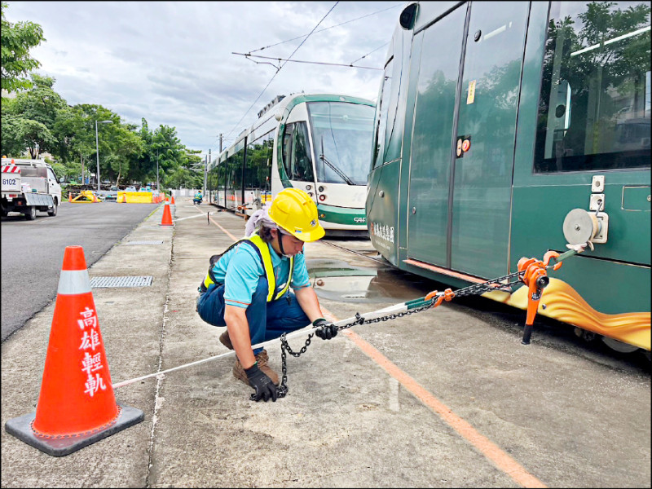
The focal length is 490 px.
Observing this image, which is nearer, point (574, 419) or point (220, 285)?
point (574, 419)

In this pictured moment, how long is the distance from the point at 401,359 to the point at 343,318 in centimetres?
114

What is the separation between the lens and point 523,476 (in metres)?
1.99

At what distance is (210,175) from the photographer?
37562 millimetres

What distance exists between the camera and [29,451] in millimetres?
2129

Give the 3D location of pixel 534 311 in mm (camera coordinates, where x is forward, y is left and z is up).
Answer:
(1838, -789, -255)

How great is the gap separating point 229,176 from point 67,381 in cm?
2223

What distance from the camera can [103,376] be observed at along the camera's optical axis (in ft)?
7.74

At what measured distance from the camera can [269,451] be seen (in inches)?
85.9

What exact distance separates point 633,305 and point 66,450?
251 centimetres

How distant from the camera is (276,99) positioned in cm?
1548

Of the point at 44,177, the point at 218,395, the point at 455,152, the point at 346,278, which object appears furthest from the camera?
the point at 44,177

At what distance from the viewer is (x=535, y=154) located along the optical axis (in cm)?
330

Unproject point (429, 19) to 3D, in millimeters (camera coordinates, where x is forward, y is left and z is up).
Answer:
(1403, -301, 649)

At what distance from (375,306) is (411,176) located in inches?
55.6

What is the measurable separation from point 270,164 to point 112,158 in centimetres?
2073

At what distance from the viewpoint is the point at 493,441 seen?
228cm

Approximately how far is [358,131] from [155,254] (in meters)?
5.43

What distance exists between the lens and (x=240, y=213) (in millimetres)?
20891

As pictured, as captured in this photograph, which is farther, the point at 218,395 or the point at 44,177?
the point at 44,177

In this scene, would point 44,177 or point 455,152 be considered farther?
point 44,177

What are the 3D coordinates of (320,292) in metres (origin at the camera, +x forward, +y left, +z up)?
(5.66, 0.06, -0.56)

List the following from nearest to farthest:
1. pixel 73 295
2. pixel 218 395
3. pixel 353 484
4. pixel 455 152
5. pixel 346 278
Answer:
pixel 353 484 → pixel 73 295 → pixel 218 395 → pixel 455 152 → pixel 346 278
